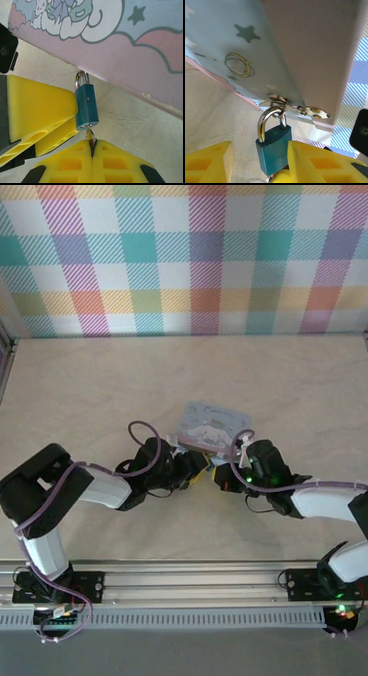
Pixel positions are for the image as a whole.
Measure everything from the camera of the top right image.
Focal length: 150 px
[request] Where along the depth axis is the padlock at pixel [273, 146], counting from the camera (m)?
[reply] 0.092 m
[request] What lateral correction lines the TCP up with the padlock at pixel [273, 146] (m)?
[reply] right: 0.008 m
